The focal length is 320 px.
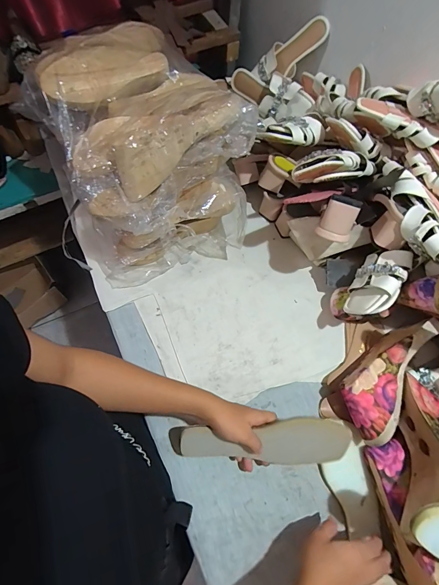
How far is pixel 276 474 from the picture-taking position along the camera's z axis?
0.521 meters

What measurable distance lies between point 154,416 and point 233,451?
5.48 inches

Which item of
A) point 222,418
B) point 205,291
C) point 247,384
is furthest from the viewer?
point 205,291

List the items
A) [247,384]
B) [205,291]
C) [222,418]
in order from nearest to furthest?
[222,418] → [247,384] → [205,291]

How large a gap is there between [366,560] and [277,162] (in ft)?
2.077

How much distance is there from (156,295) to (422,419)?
474 mm

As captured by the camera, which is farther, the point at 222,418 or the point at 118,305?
the point at 118,305

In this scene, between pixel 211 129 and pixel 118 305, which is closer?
pixel 211 129

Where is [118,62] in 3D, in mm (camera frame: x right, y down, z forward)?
(-169, -382, 518)

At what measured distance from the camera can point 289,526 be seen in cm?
49.4

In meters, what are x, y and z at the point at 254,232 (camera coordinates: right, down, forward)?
(0.076, -0.135, 0.717)

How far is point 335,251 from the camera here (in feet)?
1.981

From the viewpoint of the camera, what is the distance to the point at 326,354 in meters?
0.597

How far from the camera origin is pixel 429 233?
45.8 centimetres

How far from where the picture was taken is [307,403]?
0.562 m

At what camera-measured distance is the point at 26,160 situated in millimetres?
965

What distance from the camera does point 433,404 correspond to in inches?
19.80

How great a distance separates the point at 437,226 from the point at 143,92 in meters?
0.518

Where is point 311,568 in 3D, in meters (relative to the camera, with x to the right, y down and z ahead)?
(0.109, 0.329, 0.400)

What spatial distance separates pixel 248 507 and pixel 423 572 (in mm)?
223

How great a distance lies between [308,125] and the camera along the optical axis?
0.594 meters

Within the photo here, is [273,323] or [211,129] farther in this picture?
[273,323]

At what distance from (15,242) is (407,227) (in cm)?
137.6
